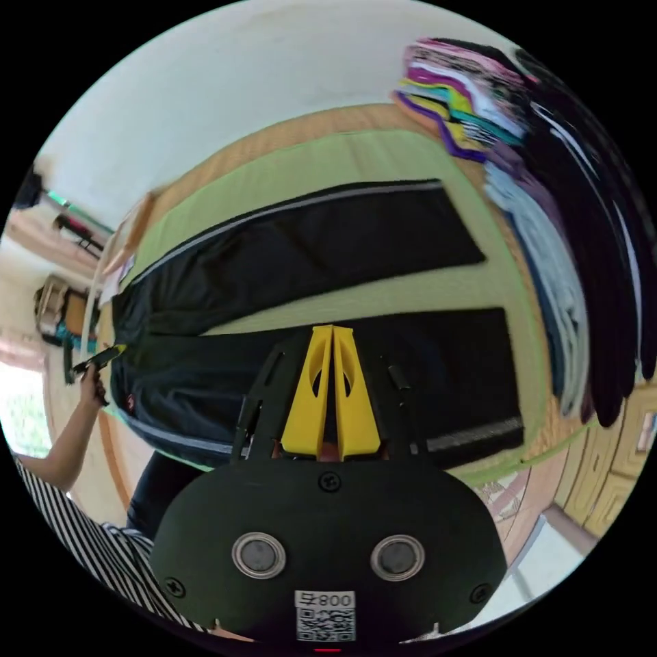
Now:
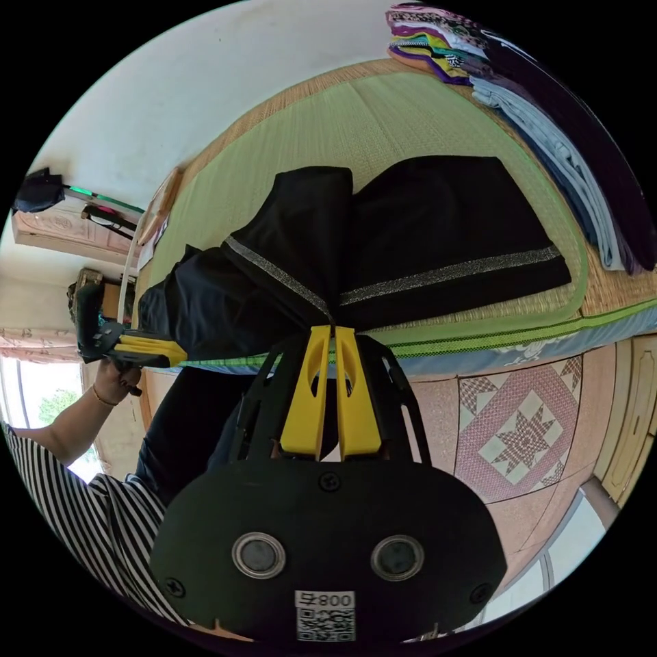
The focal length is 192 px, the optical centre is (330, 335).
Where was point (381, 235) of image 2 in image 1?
hidden
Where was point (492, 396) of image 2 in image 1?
hidden
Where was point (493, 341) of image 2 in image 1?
hidden
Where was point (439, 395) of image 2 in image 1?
hidden
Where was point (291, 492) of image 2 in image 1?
on the gripper
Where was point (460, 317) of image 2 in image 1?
hidden
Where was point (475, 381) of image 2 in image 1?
hidden
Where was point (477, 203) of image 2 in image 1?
[455, 377]
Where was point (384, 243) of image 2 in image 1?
hidden
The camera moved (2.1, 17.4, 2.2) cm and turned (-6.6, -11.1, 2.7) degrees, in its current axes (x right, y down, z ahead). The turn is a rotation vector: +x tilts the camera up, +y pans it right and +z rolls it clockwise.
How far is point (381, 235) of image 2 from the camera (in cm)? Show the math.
Same point in image 1: hidden, so can't triangulate
Estimated depth ≈ 20.0 cm
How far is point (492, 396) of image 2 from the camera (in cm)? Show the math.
Same point in image 1: hidden, so can't triangulate
Estimated depth ≈ 56.9 cm
